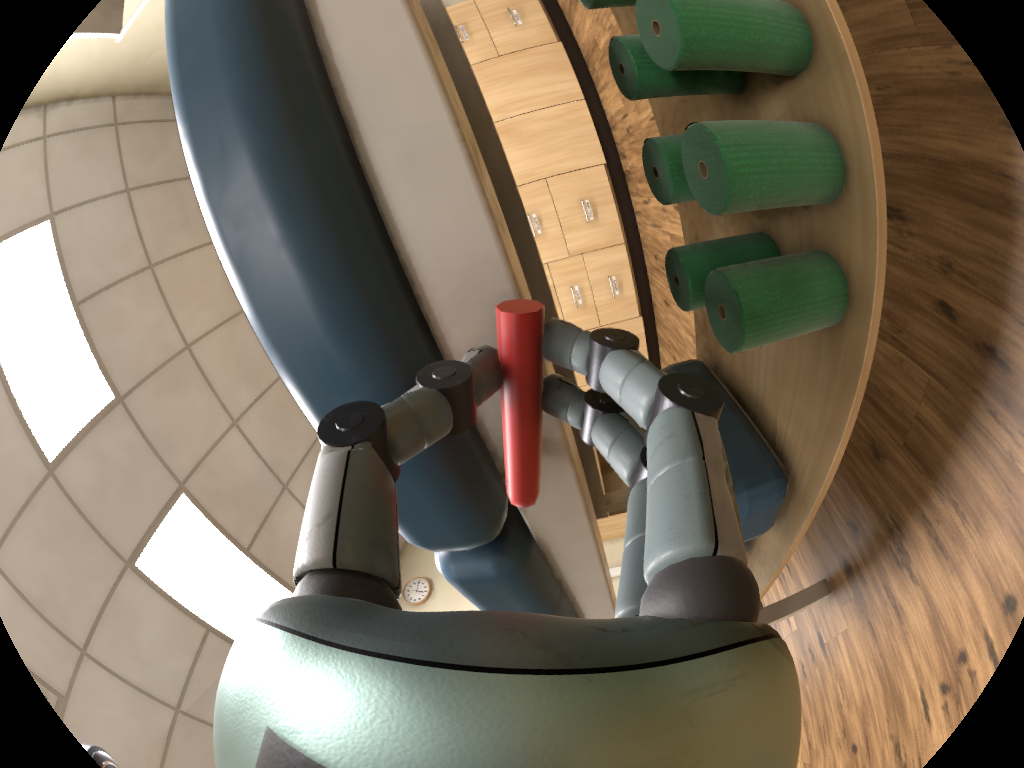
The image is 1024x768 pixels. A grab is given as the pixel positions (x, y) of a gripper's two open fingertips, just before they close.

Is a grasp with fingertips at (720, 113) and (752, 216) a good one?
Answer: Yes

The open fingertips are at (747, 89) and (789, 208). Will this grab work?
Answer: No

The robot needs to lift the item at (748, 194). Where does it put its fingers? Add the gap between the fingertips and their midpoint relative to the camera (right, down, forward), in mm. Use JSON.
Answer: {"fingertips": [[720, 114], [743, 217]], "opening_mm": 90, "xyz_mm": [181, -177, 194]}

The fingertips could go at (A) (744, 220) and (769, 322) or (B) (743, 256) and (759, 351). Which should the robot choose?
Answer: B

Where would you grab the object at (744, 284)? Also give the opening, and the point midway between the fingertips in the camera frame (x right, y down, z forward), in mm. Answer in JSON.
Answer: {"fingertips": [[736, 259], [759, 352]], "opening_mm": 90, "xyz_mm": [221, -73, 256]}

